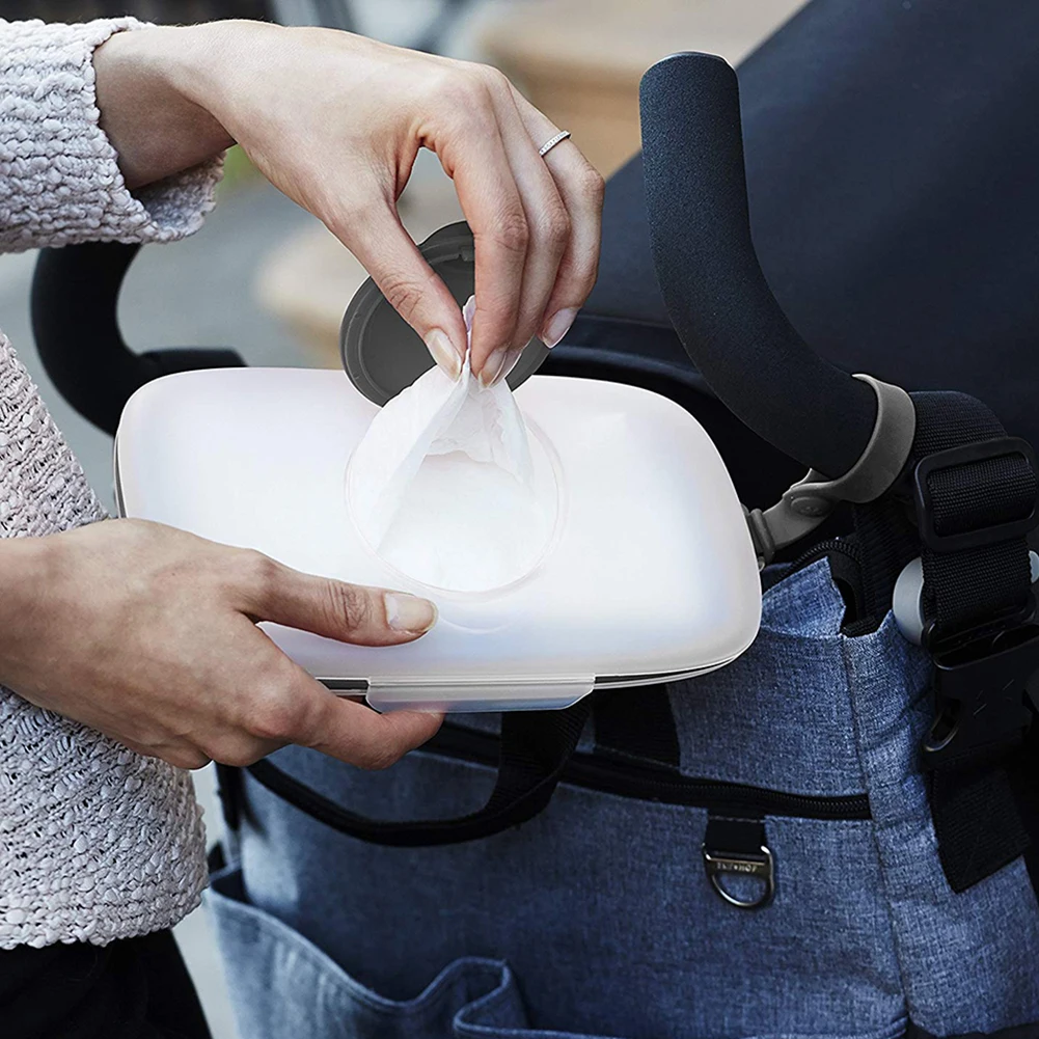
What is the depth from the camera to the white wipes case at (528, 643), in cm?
100.7
